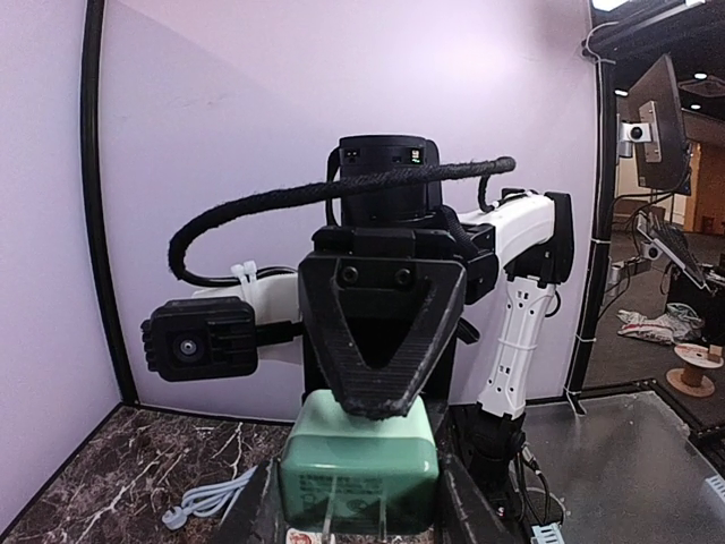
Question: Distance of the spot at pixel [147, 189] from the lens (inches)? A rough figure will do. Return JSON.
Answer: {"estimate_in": 27}

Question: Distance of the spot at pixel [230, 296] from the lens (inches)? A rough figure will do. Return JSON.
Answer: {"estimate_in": 7}

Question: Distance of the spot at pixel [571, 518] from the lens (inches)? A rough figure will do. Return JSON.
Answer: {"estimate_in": 17}

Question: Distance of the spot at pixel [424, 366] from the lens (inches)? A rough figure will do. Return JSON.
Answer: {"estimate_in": 4}

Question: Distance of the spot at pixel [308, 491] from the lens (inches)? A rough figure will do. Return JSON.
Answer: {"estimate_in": 3}

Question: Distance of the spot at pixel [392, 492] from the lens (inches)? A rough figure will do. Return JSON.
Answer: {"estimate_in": 3}

